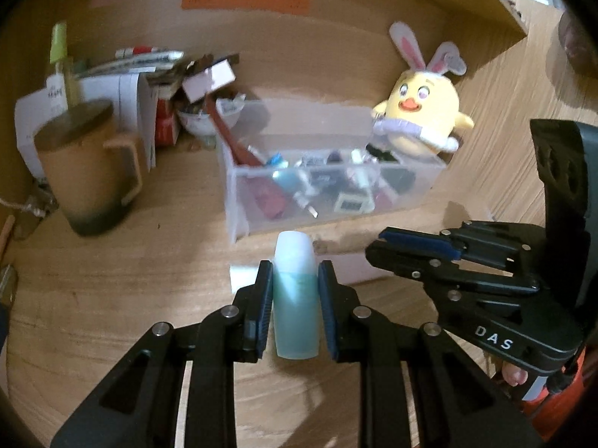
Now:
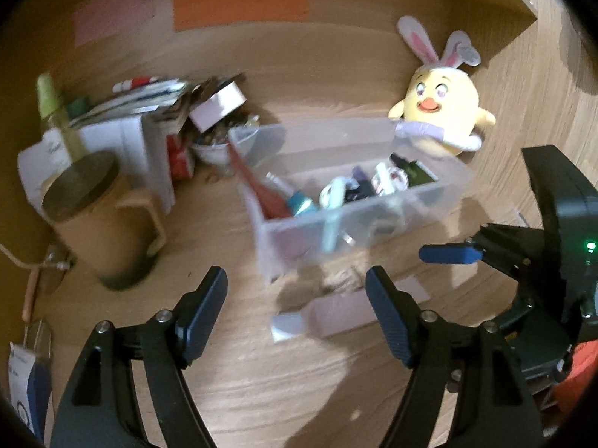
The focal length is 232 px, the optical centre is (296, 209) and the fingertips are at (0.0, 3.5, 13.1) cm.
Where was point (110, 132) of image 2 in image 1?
[108, 84]
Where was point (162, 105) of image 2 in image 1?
[160, 68]
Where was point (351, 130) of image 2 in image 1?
[330, 118]
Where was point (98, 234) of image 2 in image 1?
[81, 170]
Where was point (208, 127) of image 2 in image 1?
[197, 99]
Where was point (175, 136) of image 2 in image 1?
[166, 101]
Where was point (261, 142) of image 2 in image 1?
[245, 118]
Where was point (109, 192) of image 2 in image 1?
[99, 130]
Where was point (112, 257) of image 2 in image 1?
[89, 196]
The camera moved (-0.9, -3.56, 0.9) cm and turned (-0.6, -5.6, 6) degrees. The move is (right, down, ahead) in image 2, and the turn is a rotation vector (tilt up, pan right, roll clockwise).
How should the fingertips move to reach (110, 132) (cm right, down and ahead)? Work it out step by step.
Same point in image 1: (108, 84)
Lens distortion: too large to triangulate
Depth ≈ 16.6 cm
Right of the camera ≈ -18.6 cm
Down from the camera ≈ -7.8 cm
Offset = (right, down, depth) − fingertips = (-18.6, -7.8, 16.6) − (0.0, 3.5, 13.1) = (-18.6, -11.3, 3.5) cm
Between the fingers? no
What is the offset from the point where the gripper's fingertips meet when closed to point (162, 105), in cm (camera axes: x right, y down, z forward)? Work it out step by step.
Same point in image 1: (160, 68)
Lens distortion: too large to triangulate
Depth ≈ 19.1 cm
Right of the camera ≈ -13.8 cm
Down from the camera ≈ -10.7 cm
Offset = (right, down, depth) − fingertips = (-13.8, -10.7, 19.1) − (0.0, 3.5, 13.1) = (-13.8, -14.2, 6.0) cm
Between the fingers? no
